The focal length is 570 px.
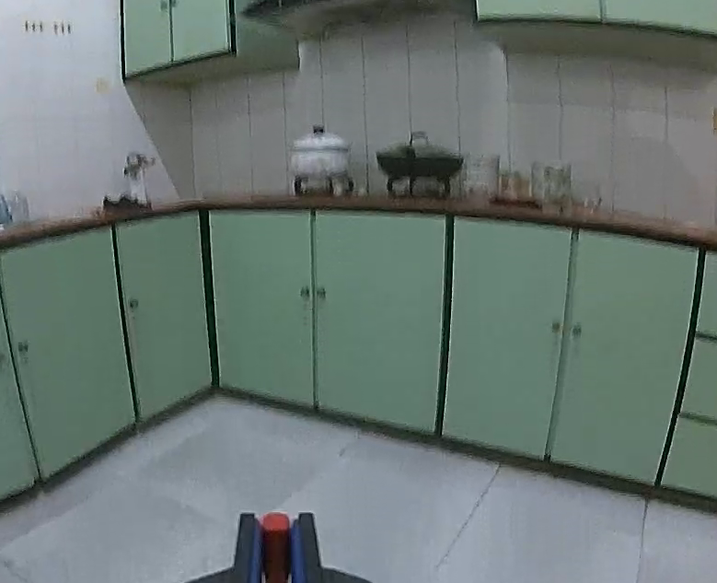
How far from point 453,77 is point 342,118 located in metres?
0.50

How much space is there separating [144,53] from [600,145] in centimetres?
180.7

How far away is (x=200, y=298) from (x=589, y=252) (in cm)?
136.8

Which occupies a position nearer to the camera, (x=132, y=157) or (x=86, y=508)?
(x=86, y=508)

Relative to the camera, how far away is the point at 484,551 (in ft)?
4.15

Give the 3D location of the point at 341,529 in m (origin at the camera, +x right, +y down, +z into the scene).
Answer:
(-0.033, 0.600, 1.352)

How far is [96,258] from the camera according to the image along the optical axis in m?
1.60

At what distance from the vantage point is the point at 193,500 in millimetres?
1446

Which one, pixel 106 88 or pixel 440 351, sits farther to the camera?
pixel 106 88

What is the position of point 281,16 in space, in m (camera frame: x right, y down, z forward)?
(-0.246, -1.035, 1.919)

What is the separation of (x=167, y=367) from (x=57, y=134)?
3.457ft

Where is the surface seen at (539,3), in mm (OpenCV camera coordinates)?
(544, -852, 1439)

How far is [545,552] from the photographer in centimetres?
125.4

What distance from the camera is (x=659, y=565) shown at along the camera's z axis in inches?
45.97

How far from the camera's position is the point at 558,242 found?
1.48 m

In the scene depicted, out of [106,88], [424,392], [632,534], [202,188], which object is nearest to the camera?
[632,534]

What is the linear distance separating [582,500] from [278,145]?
1856 mm

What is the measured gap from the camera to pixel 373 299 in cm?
178.7

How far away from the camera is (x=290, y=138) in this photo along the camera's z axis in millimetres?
2411

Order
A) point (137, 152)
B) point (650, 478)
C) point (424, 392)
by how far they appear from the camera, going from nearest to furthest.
point (650, 478) < point (424, 392) < point (137, 152)

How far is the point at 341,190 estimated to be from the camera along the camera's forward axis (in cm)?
205.2

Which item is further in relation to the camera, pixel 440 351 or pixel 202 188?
pixel 202 188

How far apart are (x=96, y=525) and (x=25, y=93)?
161.8cm
